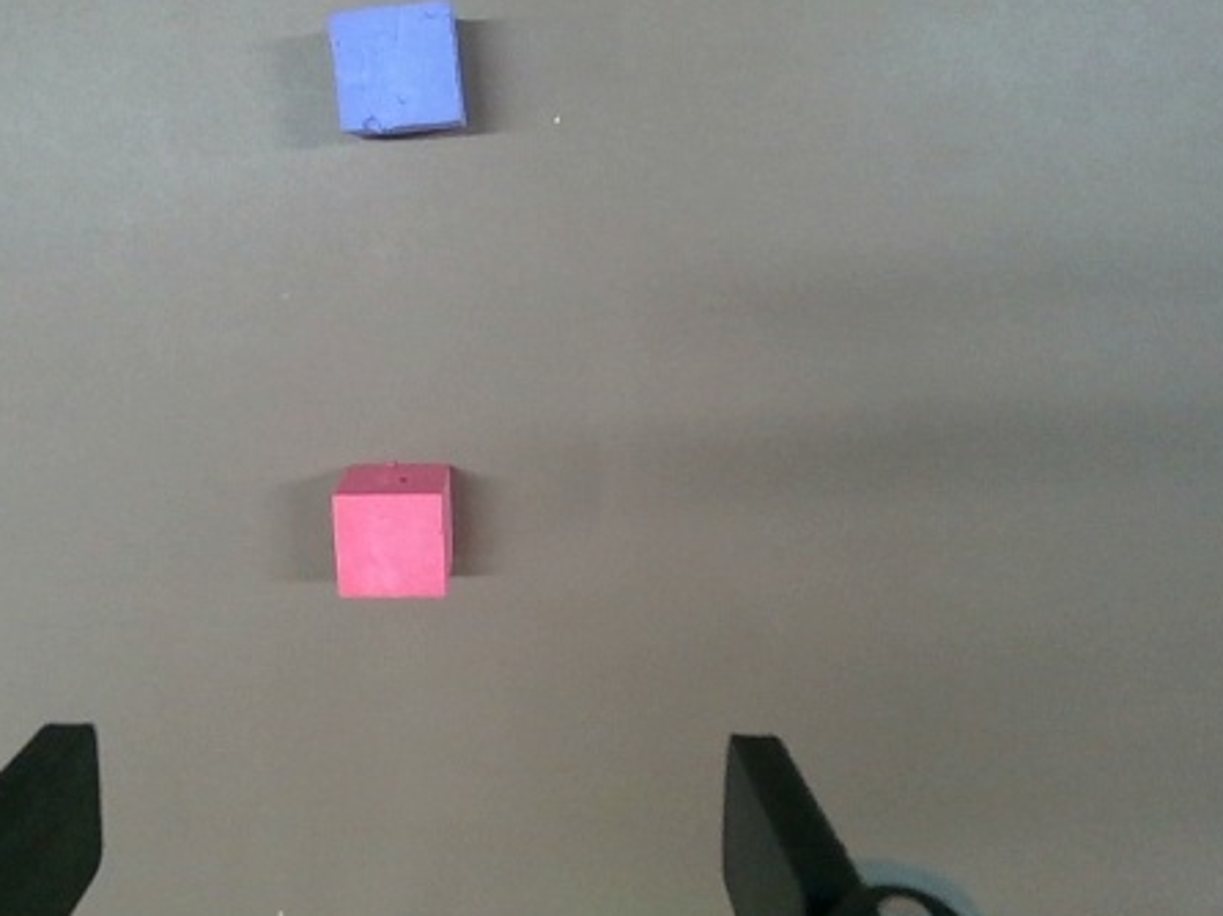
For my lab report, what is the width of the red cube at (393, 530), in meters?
Around 0.066 meters
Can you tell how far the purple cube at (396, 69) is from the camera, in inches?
Around 20.8 inches
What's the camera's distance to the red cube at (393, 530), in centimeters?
Around 57.8 centimeters
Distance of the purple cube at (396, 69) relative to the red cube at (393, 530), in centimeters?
Around 24.1 centimeters
